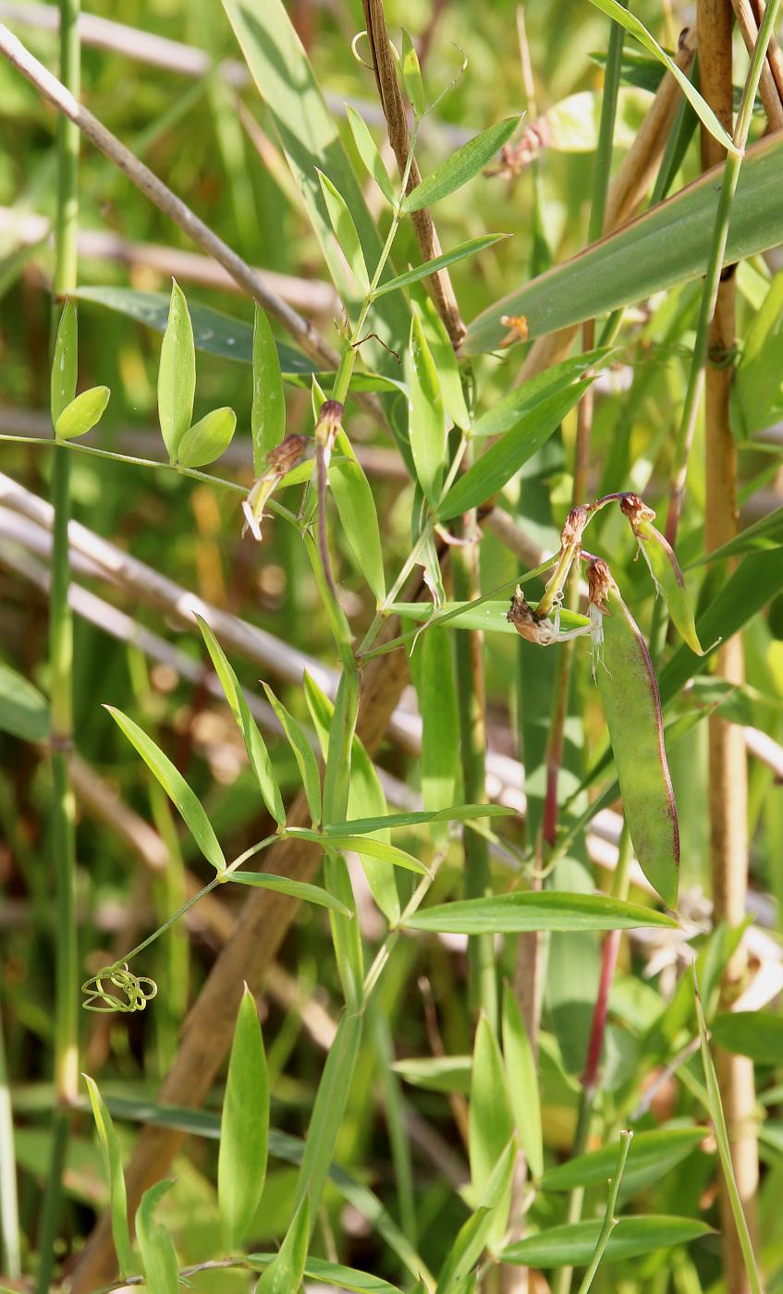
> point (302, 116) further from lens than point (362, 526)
Yes.
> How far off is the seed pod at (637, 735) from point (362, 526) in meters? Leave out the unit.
0.044
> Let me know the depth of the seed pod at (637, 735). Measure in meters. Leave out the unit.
0.223
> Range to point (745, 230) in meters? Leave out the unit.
0.241
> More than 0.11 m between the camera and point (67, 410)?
Yes.
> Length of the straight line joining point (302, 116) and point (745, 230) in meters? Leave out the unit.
0.070
